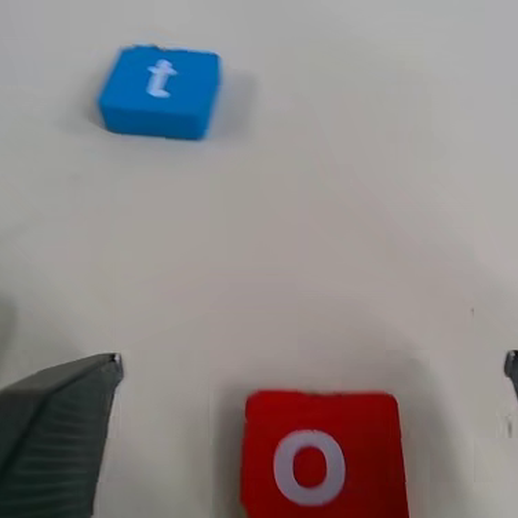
[INFO] the blue tile seen at (161, 90) span across: 0.03 metres
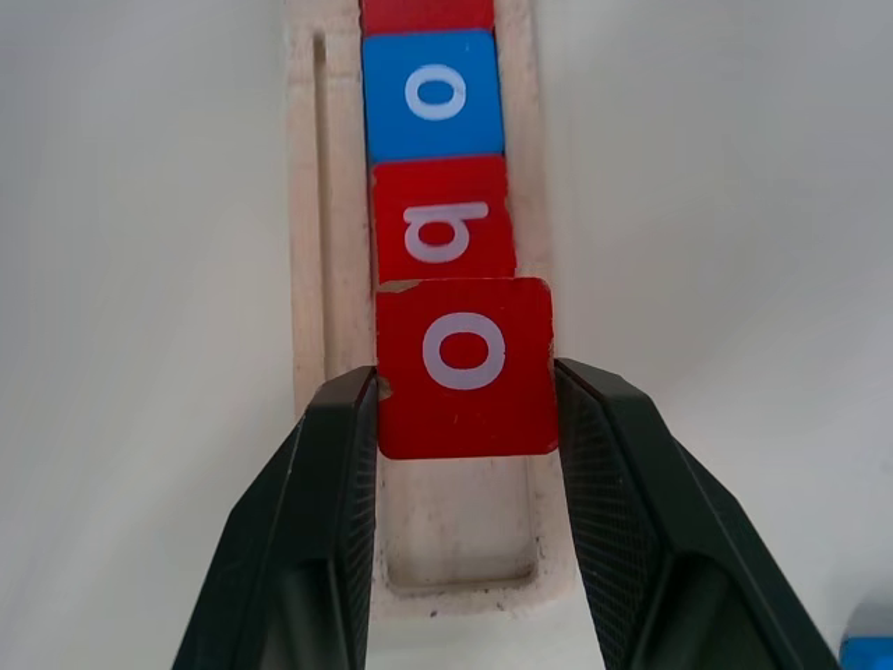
[INFO] the red tile seen at (466, 380) span across: 0.03 metres
